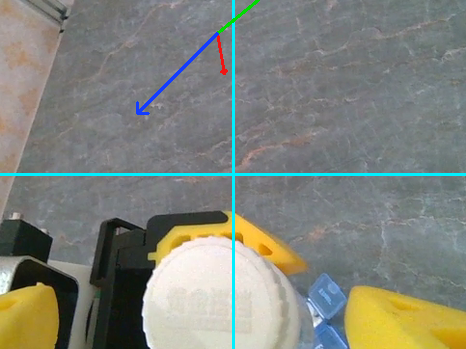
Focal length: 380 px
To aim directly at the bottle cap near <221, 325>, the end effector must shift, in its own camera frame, down.
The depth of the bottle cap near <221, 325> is 10 centimetres.
